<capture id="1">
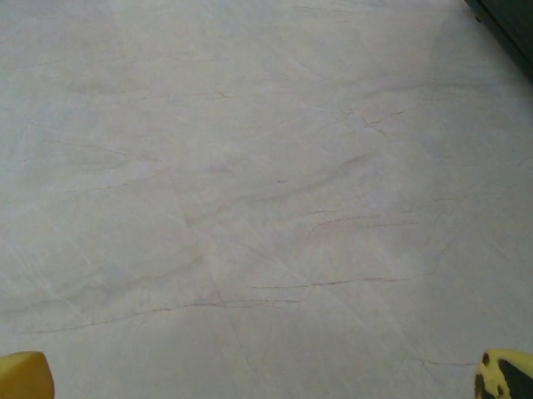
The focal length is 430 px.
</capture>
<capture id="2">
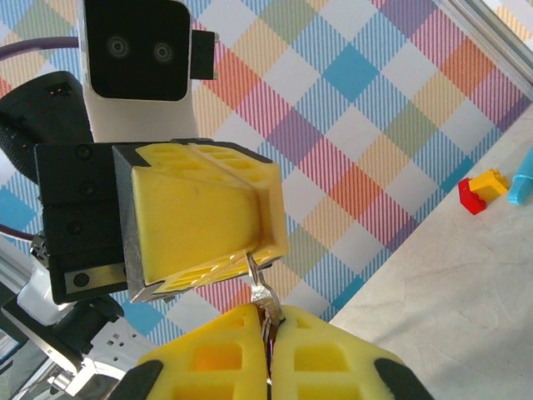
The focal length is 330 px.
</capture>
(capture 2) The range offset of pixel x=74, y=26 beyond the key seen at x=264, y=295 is 56.9 cm.
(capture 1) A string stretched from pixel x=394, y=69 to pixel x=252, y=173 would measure 11.4 cm.
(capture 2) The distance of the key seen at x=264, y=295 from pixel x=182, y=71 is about 10.9 cm.
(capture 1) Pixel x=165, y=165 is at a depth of 22.2 cm.
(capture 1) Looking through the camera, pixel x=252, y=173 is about 21.3 cm away.
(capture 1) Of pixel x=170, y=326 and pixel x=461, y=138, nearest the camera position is pixel x=170, y=326.
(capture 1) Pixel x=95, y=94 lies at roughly 26.8 cm from the camera.
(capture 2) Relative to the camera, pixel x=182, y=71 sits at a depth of 14.6 cm.
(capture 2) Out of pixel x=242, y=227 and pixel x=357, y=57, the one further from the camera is pixel x=357, y=57.
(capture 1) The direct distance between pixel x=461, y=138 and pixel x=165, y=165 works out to 15.1 cm.
